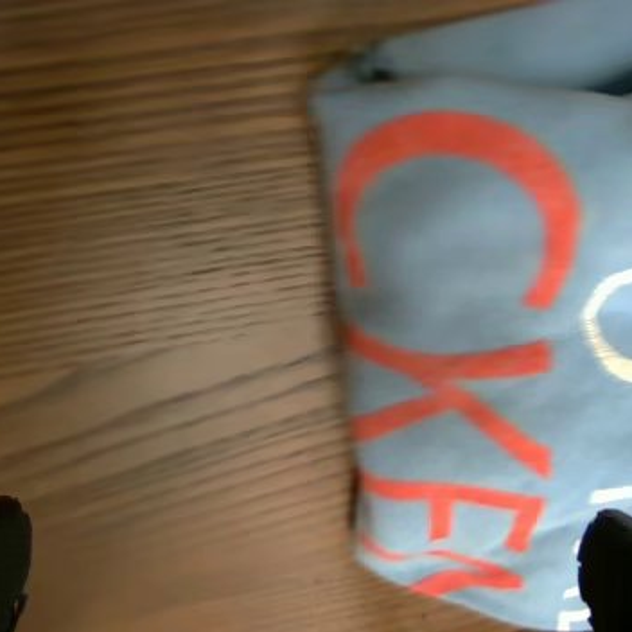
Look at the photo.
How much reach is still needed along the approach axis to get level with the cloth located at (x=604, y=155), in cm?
Roughly 3.8 cm.
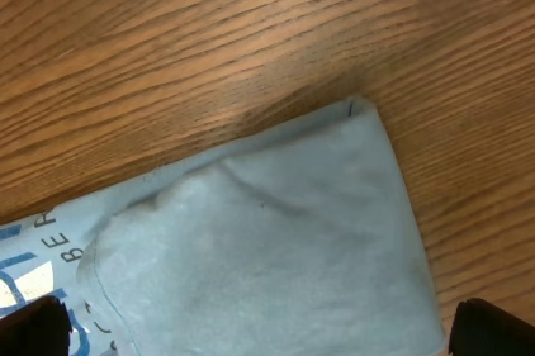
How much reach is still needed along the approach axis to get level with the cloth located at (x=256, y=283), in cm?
Roughly 10.5 cm.
